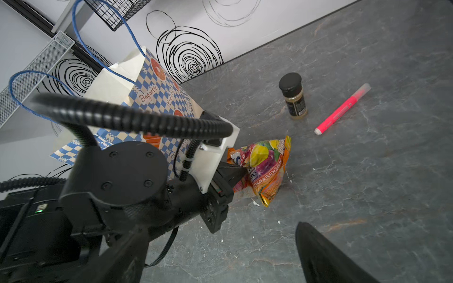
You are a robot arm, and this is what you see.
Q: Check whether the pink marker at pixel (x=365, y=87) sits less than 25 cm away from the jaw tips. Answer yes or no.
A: No
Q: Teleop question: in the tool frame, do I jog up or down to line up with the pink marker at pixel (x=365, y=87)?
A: Up
